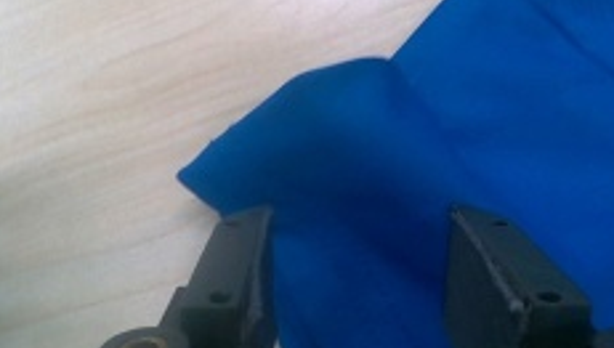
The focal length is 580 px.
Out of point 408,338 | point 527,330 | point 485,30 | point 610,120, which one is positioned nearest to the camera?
point 527,330

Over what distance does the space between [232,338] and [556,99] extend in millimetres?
97

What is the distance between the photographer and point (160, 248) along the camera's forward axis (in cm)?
13.7

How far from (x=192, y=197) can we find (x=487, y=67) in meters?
0.078

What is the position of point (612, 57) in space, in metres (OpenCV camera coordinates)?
(0.073, -0.028, 0.139)

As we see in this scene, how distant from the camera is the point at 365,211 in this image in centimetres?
11.7

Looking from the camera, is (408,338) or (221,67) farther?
(221,67)

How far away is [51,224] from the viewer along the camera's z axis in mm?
142

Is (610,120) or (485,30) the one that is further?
(485,30)

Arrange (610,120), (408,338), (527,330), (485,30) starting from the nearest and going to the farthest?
(527,330) → (408,338) → (610,120) → (485,30)

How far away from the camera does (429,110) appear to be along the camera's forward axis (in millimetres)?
132

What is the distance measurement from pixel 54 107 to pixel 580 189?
133mm

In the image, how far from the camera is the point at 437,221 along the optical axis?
0.112m

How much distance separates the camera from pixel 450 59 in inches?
5.60

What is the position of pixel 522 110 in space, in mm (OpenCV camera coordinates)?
(49, -14, 132)

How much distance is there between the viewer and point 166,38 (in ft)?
0.547

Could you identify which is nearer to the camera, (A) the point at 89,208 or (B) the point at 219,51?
(A) the point at 89,208

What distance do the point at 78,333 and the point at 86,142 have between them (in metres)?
0.051

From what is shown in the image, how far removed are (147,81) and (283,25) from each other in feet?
0.134

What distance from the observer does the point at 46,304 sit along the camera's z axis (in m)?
0.132

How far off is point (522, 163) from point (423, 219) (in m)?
0.029

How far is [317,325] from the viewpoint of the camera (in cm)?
11.0

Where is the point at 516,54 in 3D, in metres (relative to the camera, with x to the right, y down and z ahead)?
(0.051, -0.029, 0.142)
